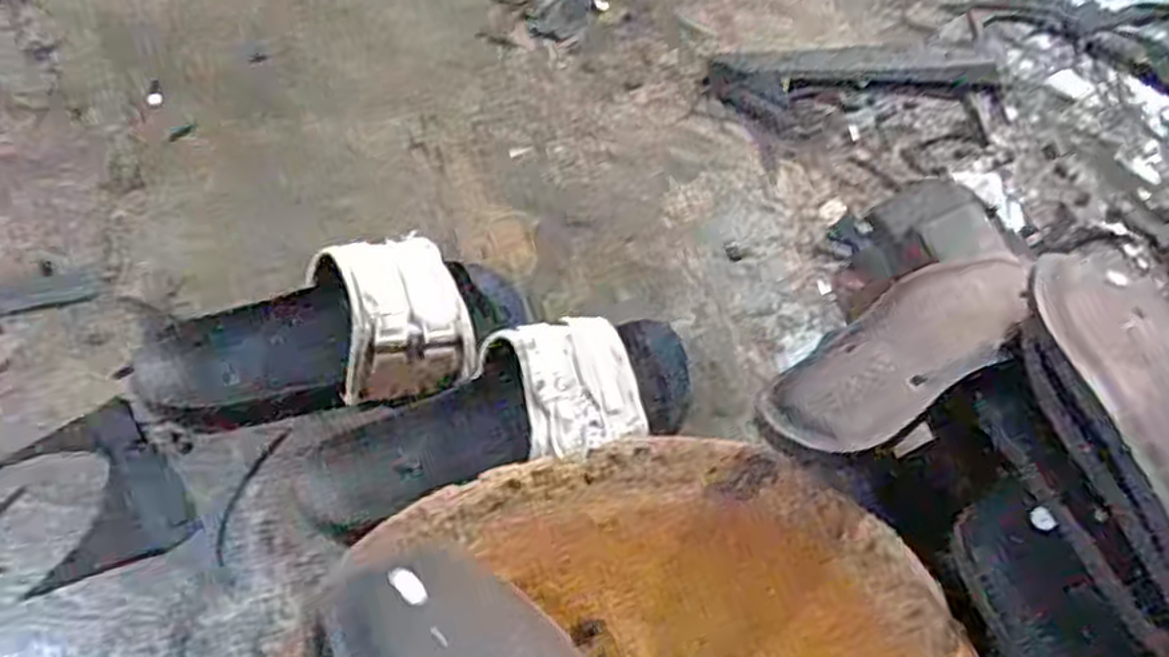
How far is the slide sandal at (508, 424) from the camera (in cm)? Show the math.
Edges: (295, 486), (687, 354)
True span ≈ 25.4 cm
Apparent span = √((687 - 295)² + (486 - 354)²) = 414 px
Focal length ≈ 940 px
Depth = focal length × true span / apparent span = 940 × 25.4 / 414 = 57.7 cm
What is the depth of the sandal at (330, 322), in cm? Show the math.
Edges: (130, 372), (528, 310)
True span ≈ 27.2 cm
Apparent span = √((528 - 130)² + (372 - 310)²) = 403 px
Depth = focal length × true span / apparent span = 940 × 27.2 / 403 = 63.4 cm
